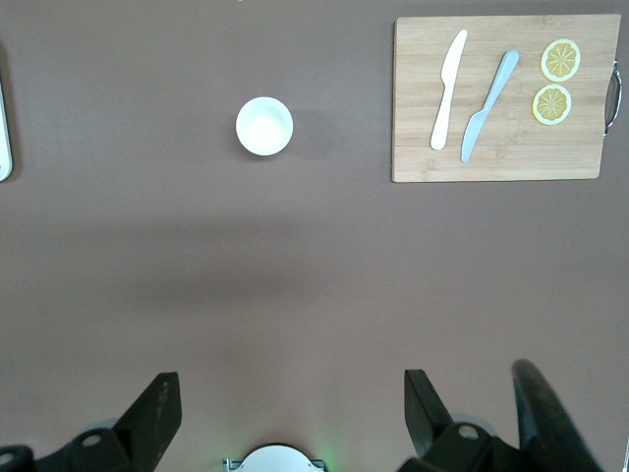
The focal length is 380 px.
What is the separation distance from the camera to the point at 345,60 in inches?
22.37

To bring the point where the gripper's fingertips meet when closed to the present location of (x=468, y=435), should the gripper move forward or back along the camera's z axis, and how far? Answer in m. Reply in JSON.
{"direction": "back", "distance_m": 0.062}

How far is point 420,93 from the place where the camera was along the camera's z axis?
0.566 m

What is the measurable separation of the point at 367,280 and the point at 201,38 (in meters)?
0.453

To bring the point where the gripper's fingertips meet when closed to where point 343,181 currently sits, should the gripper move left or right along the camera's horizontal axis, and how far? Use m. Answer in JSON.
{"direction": "right", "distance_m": 0.053}

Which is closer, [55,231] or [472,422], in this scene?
[55,231]

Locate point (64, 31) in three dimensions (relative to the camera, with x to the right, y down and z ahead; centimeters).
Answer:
(-37.3, -30.3, 55.6)

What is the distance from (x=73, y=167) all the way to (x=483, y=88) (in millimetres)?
645

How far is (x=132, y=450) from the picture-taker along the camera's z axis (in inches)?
4.42

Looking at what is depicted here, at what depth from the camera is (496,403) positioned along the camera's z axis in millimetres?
684

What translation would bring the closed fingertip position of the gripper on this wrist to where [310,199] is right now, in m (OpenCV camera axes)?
(0.000, -0.121, 0.445)

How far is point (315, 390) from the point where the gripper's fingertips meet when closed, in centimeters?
55.3

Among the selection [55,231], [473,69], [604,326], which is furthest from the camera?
[604,326]

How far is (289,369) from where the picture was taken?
0.666 metres

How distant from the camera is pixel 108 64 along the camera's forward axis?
566 millimetres

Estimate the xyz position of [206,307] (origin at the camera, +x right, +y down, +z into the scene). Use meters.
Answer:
(-0.186, 0.118, 0.642)

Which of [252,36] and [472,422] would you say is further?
[472,422]

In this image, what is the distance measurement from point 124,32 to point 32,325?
0.505 m

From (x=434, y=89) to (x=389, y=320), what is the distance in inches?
14.75

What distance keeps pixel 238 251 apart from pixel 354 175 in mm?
224

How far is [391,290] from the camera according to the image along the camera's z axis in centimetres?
64.0

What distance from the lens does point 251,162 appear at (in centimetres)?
59.7

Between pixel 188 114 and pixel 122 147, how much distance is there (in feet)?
0.382

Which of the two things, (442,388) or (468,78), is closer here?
(468,78)

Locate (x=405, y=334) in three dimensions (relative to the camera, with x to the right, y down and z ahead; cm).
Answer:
(15.3, 16.8, 65.6)

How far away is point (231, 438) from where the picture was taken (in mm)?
690

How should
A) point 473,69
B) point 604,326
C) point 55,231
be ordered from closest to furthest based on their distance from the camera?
point 473,69, point 55,231, point 604,326
